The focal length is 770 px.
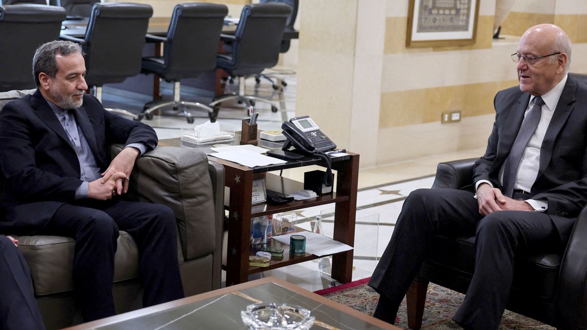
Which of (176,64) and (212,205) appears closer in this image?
(212,205)

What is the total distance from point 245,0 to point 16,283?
9.63 meters

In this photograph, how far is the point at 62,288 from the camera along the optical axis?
8.39 ft

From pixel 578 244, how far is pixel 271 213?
123cm

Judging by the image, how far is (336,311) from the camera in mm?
2208

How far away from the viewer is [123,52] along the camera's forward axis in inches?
247

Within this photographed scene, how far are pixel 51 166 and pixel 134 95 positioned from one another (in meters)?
5.43

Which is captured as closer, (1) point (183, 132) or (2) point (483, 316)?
(2) point (483, 316)

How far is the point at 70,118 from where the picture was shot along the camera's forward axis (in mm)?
3005

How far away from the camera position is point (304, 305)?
2.23 metres

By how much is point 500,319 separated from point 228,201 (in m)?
1.35

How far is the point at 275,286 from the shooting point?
2.38 meters

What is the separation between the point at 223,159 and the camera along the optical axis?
321 centimetres

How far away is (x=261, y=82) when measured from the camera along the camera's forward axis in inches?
392

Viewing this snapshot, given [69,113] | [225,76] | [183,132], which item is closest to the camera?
[69,113]

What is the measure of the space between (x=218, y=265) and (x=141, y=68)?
4.14 metres

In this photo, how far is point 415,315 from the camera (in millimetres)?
3048

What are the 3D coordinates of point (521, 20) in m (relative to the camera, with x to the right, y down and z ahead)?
(2.24, -1.42, 7.51)

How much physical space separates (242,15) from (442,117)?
81.9 inches

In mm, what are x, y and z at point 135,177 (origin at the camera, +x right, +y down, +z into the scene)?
(-612, 49, 2975)

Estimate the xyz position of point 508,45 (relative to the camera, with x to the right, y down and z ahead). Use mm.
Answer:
(1855, -1033, 6603)

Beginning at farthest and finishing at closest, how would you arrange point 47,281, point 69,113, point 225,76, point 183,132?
point 225,76 → point 183,132 → point 69,113 → point 47,281

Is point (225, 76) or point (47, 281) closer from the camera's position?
point (47, 281)
